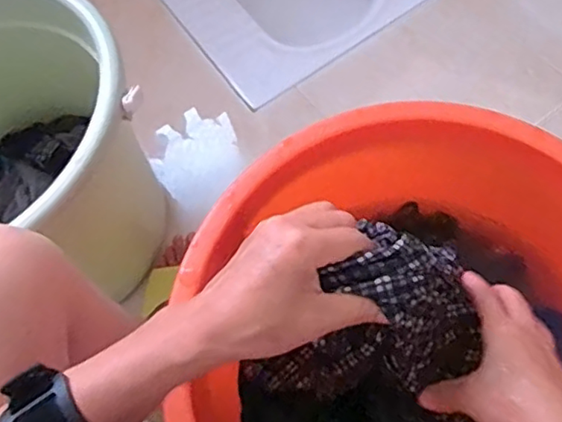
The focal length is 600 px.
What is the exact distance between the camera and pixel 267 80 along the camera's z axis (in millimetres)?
945

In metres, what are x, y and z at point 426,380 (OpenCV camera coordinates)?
(0.103, 0.115, 0.424)

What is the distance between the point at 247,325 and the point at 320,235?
0.06 metres

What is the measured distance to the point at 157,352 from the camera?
325 mm

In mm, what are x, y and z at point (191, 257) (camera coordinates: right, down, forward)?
(-65, 32, 467)

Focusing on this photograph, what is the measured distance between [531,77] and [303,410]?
0.64 meters

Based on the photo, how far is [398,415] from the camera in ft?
1.71

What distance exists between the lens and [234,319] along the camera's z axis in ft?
1.06

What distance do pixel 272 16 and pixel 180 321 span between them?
104.7 centimetres

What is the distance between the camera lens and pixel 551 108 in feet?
2.80

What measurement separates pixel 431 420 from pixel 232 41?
0.69 m

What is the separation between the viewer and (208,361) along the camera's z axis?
1.065ft

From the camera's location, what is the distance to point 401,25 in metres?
0.96

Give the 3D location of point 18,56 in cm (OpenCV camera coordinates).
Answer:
(-32.7, -19.8, 76.4)

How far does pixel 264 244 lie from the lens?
332 millimetres

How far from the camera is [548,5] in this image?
0.97m

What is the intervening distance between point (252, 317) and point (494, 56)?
745mm

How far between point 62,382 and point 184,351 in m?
0.07
